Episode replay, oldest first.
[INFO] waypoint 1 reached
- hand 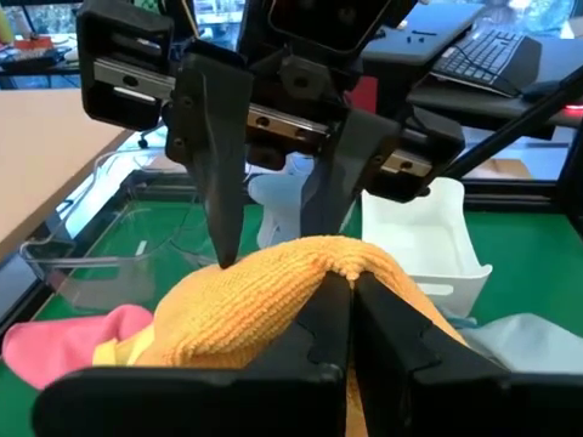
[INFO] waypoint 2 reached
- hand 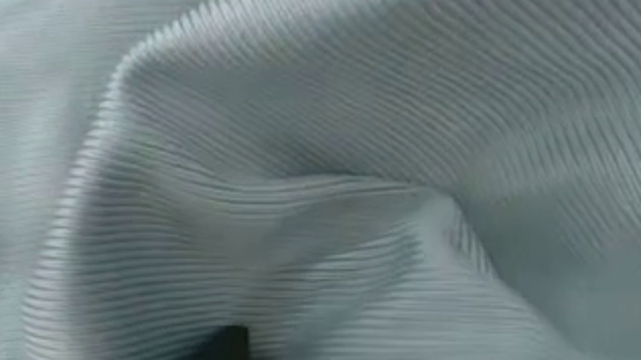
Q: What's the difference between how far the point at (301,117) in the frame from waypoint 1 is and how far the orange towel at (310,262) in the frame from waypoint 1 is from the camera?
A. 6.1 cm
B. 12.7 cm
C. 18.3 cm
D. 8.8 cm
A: D. 8.8 cm
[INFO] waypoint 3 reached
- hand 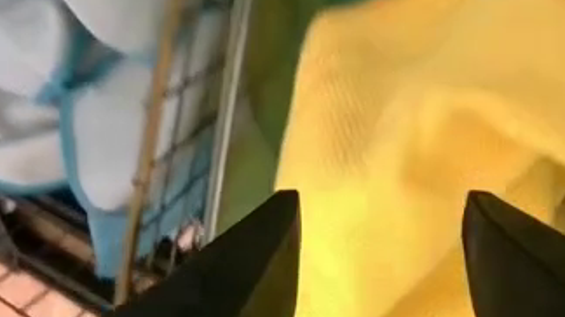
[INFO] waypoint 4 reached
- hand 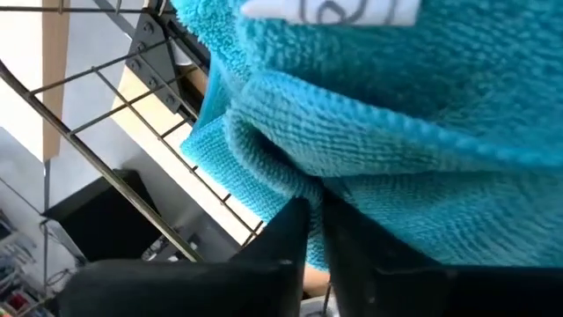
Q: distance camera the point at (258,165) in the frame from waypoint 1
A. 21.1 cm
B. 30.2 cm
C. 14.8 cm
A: A. 21.1 cm
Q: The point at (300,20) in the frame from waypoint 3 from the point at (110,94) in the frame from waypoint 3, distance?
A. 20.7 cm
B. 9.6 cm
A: B. 9.6 cm
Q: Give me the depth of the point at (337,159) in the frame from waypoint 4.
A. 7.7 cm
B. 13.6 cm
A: A. 7.7 cm
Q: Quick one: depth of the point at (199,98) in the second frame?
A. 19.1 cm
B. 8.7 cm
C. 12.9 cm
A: B. 8.7 cm
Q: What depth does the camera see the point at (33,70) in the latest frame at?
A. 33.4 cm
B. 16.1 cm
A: A. 33.4 cm
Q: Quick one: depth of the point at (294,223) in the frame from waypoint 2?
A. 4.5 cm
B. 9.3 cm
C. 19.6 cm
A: B. 9.3 cm
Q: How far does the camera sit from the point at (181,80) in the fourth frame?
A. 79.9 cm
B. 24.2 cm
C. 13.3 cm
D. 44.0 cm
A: B. 24.2 cm
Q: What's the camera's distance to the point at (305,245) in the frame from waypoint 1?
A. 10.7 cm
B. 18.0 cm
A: A. 10.7 cm
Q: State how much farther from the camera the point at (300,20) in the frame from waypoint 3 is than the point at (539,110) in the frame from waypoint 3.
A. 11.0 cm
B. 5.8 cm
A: A. 11.0 cm
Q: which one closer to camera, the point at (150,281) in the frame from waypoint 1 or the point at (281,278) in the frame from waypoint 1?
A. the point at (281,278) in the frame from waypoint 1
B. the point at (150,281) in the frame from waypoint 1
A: A. the point at (281,278) in the frame from waypoint 1
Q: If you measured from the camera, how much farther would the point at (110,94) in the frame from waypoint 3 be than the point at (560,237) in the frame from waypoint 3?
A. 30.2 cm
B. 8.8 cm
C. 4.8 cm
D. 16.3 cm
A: D. 16.3 cm
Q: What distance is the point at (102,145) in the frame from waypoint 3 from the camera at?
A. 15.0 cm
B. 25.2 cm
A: B. 25.2 cm
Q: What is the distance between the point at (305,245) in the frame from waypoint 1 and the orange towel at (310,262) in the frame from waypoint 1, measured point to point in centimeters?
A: 0.7 cm
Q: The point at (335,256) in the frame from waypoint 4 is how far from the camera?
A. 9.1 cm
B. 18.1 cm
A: A. 9.1 cm
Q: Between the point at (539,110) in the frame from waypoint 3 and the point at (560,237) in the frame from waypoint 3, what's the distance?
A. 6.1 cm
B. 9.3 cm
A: B. 9.3 cm
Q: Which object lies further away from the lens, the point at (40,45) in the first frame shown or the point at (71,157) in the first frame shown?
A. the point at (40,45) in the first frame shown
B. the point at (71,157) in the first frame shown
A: A. the point at (40,45) in the first frame shown
